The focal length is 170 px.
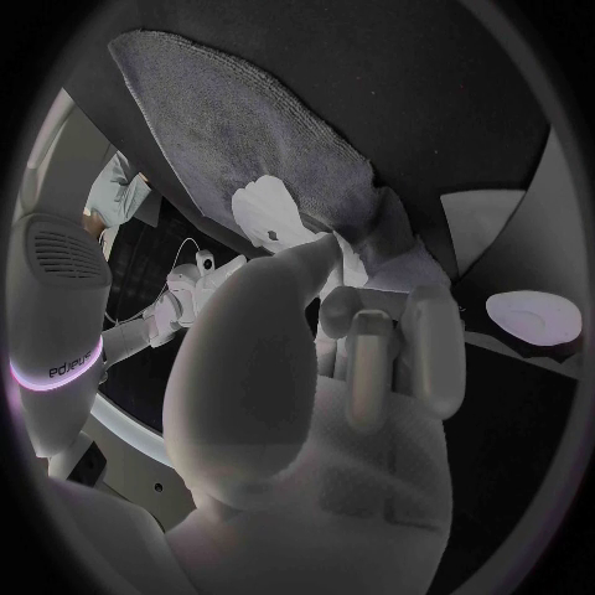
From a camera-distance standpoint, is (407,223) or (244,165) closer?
(407,223)

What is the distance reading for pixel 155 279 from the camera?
3.706ft

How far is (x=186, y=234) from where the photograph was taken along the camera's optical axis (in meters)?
1.15

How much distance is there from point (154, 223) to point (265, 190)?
128.8cm

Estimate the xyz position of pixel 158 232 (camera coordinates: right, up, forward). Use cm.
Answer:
(-117.4, 44.6, 105.5)

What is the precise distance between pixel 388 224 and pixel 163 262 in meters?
1.61

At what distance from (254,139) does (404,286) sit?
17.4 centimetres

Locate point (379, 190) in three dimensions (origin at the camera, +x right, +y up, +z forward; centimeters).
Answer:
(4.4, 4.7, 7.7)

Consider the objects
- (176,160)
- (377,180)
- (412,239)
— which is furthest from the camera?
(176,160)

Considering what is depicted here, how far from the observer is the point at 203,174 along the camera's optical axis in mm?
144

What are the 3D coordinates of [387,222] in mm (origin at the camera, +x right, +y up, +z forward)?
(57, 39, 94)

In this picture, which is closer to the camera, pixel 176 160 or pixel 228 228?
pixel 176 160

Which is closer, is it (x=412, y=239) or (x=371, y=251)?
(x=412, y=239)

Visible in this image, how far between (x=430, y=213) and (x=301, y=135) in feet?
0.25

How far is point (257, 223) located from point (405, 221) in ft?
0.59

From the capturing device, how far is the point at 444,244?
8.0 centimetres

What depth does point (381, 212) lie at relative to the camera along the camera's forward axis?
90 millimetres

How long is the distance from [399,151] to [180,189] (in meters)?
0.33

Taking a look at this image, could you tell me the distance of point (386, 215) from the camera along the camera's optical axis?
89 millimetres

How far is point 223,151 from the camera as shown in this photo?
0.10 metres

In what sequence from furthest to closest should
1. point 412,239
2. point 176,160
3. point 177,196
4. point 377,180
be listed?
point 177,196 > point 176,160 > point 412,239 > point 377,180

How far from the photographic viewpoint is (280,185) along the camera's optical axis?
0.11 meters

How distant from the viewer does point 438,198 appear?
59 mm
